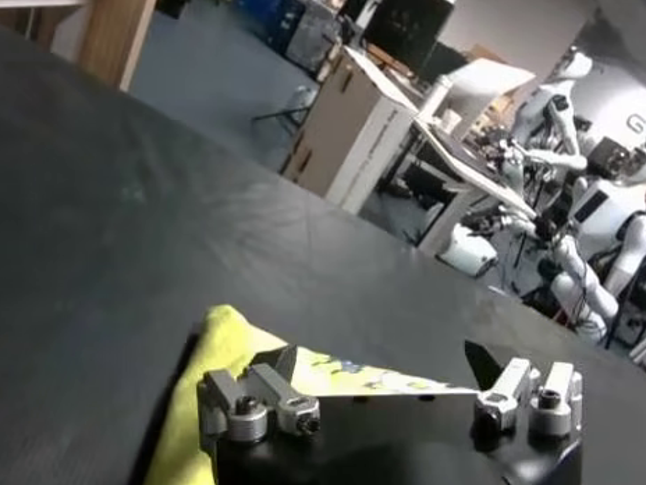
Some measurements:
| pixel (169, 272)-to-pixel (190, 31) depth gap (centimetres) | 400.5 |
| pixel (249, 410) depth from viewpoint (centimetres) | 16.1 |
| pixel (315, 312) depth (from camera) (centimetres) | 40.0 |
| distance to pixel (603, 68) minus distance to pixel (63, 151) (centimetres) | 525.4 |
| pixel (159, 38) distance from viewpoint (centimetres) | 369.1 |
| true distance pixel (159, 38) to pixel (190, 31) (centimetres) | 75.5 |
